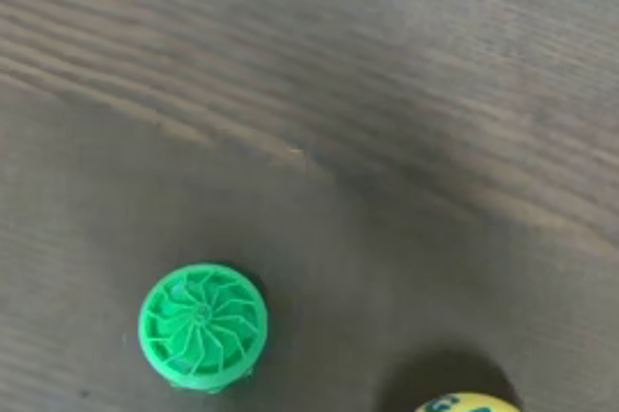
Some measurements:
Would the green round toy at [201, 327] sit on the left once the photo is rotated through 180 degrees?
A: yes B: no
B
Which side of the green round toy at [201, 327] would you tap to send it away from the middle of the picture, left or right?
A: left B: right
B
